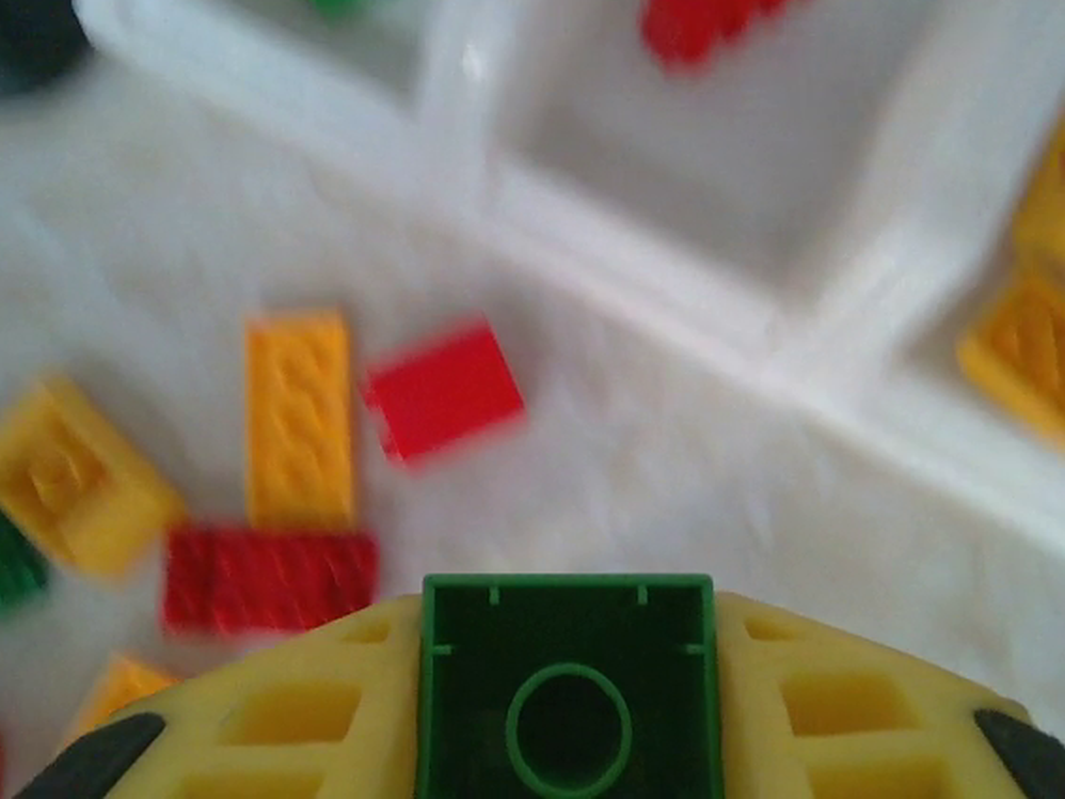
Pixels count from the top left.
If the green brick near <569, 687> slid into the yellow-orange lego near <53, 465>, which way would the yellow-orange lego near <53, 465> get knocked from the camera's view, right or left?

left

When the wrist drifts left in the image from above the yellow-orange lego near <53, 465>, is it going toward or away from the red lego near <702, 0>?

away from

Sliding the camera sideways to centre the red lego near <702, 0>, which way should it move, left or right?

right

